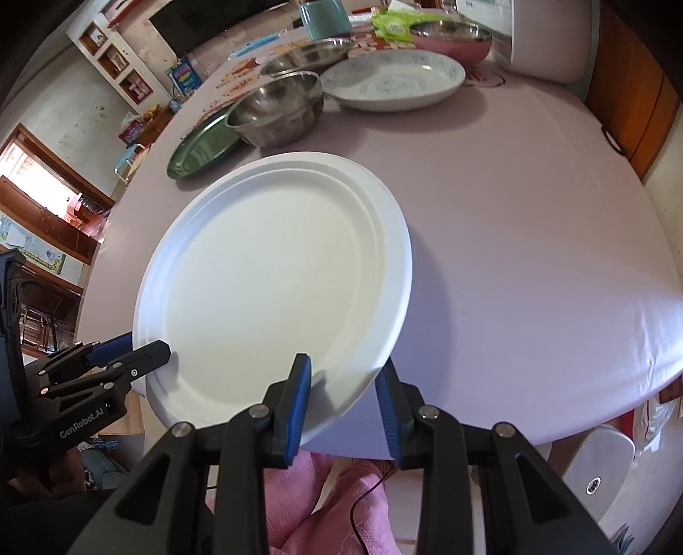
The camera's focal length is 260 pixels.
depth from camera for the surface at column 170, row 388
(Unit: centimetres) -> Approximately 15.2cm.
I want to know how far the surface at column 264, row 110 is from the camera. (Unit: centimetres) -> Approximately 23.0cm.
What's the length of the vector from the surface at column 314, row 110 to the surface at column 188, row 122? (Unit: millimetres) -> Approximately 393mm.
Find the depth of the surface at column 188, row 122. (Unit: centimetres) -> Approximately 39.0cm.
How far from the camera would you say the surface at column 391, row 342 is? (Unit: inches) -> Approximately 4.5in.
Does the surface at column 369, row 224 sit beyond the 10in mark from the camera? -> No.
